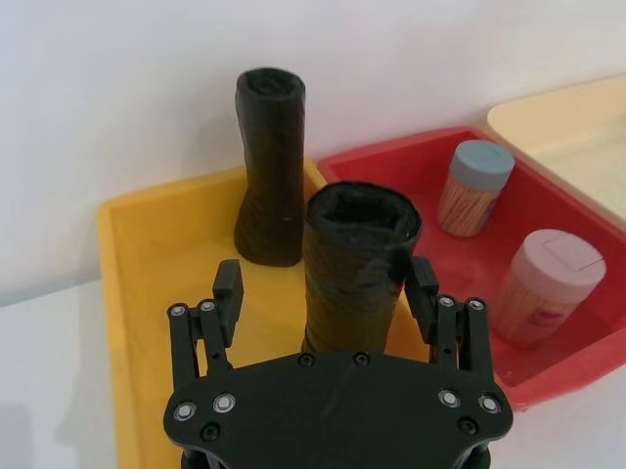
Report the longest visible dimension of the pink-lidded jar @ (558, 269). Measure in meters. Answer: ~0.093 m
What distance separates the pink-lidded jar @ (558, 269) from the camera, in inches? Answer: ~9.8 in
